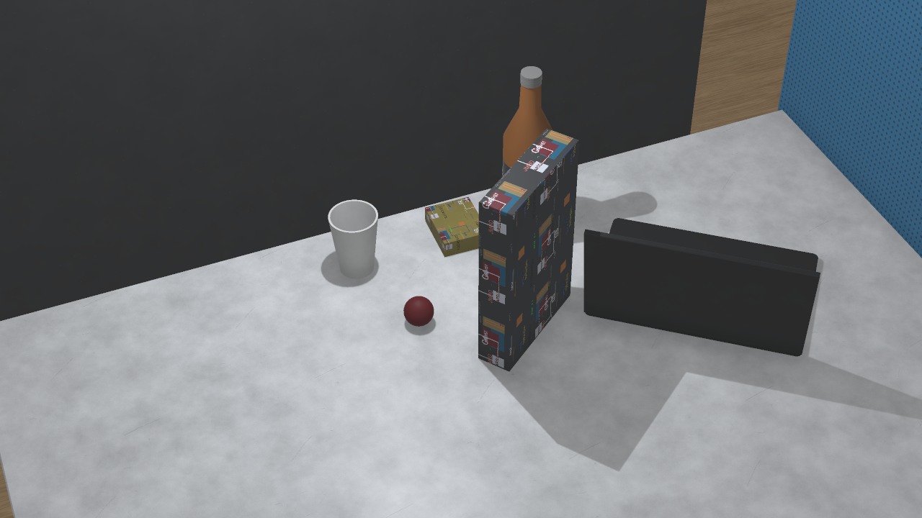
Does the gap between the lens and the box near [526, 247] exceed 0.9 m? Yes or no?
yes
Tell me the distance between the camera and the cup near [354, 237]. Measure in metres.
2.1
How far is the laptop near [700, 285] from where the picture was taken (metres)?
2.0
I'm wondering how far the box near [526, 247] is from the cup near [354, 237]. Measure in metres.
0.3
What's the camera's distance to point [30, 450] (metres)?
2.0
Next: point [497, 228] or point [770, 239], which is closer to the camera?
point [497, 228]
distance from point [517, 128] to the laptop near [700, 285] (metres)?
0.3
